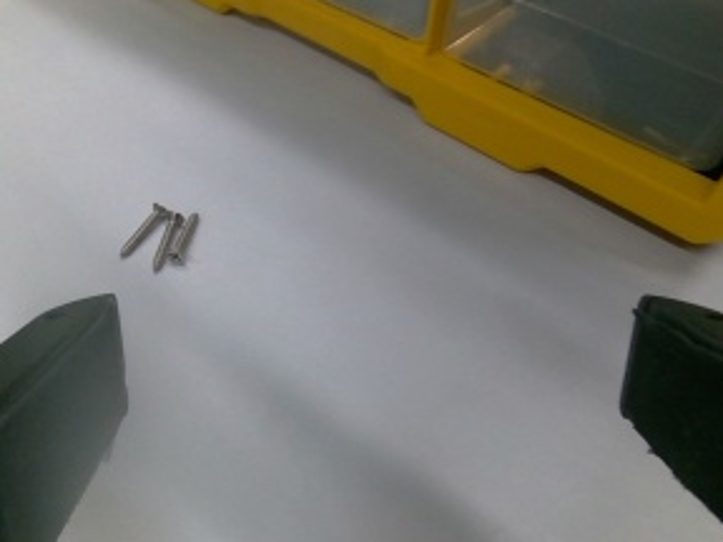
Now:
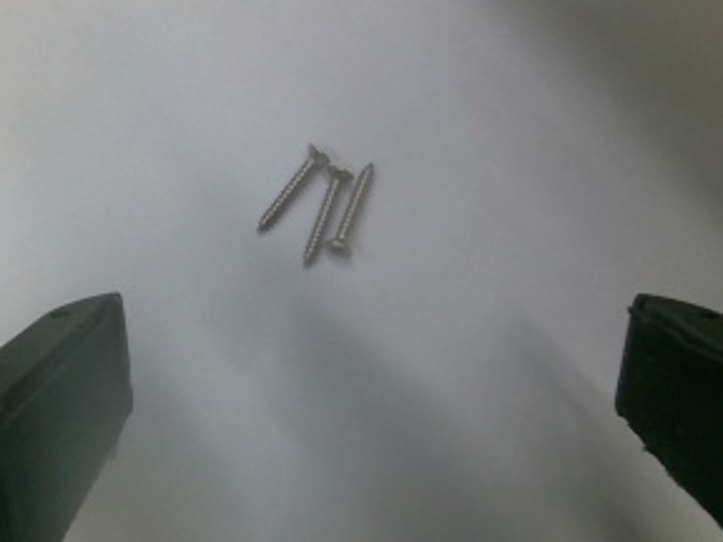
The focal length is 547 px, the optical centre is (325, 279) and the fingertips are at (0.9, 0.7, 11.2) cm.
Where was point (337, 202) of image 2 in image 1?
[174, 234]
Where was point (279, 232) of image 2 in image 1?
[135, 256]
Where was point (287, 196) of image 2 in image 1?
[139, 235]
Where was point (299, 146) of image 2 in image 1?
[147, 204]
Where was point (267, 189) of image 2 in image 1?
[125, 232]
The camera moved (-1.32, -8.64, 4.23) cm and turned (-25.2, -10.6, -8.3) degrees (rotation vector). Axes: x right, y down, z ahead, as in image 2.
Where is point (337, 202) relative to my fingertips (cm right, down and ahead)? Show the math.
Match in image 1: (174, 234)
Lens distortion: small
With the camera's turn undone = (174, 234) rotated by (25.2, 10.6, 8.3) degrees = (293, -47)
Shift in y = -47 - 202 = -249 px
Pixels from centre = -47 - 279 = -326 px
Depth = (focal length × move down - pixels from centre × move ahead) / shift = (547 × (-8.64) - (-326) × 4.23) / (-249) = (-4726.08 - (-1378.98)) / (-249) = -3347.1 / (-249) = 13.4 cm
Right of the camera = (x - centre x) × depth / focal length = (337 - 325) × 13.4 / 547 = 0.3 cm
Down from the camera = (y - centre y) × depth / focal length = (202 - 279) × 13.4 / 547 = -1.9 cm
Offset = (right, down, depth) - fingertips = (0.3, -1.9, 13.4) - (0.9, 0.7, 11.2) = (-0.6, -2.6, 2.2) cm
Between the fingers? no
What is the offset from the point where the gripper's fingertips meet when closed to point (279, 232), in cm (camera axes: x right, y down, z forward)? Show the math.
Match in image 1: (135, 256)
Lens distortion: small
With the camera's turn undone = (135, 256) rotated by (25.2, 10.6, 8.3) degrees = (251, -23)
Shift in y = -23 - 232 = -255 px
Pixels from centre = -23 - 279 = -302 px
Depth = (focal length × move down - pixels from centre × move ahead) / shift = (547 × (-8.64) - (-302) × 4.23) / (-255) = (-4726.08 - (-1277.46)) / (-255) = -3448.62 / (-255) = 13.5 cm
Right of the camera = (x - centre x) × depth / focal length = (279 - 325) × 13.5 / 547 = -1.1 cm
Down from the camera = (y - centre y) × depth / focal length = (232 - 279) × 13.5 / 547 = -1.2 cm
Offset = (right, down, depth) - fingertips = (-1.1, -1.2, 13.5) - (0.9, 0.7, 11.2) = (-2.0, -1.9, 2.3) cm
Between the fingers? no
